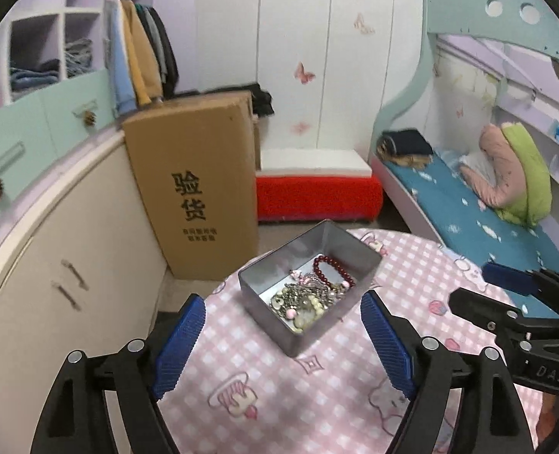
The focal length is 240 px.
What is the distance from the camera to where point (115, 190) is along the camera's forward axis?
0.67 metres

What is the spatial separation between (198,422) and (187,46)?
4.882ft

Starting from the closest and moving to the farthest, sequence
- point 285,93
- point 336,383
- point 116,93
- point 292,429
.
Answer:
point 292,429
point 336,383
point 116,93
point 285,93

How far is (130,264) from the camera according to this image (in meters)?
0.77

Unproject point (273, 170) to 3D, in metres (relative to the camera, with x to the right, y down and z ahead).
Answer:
(-0.032, -0.306, 1.256)

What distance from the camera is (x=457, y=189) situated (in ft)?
3.68

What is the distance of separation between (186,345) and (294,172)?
4.063 feet

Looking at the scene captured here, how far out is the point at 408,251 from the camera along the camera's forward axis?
355 millimetres

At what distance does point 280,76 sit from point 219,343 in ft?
4.55

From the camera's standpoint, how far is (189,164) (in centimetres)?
76.2

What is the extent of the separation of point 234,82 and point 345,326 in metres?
1.38

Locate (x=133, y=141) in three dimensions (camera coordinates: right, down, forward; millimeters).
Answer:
(-509, -305, 679)

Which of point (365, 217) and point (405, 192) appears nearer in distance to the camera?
point (405, 192)

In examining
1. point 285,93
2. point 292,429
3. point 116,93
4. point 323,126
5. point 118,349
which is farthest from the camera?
point 323,126

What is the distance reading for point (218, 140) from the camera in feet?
2.33

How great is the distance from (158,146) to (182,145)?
92 mm

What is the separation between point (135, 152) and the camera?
0.71 metres

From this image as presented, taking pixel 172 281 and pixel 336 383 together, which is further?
pixel 172 281

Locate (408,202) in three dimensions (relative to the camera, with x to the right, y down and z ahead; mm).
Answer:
(661, -134, 1090)

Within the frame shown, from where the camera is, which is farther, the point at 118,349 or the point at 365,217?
the point at 365,217

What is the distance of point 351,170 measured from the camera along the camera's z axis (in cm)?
127.8

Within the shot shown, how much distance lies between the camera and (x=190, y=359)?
224 mm

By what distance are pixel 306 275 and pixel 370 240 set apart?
0.452 feet
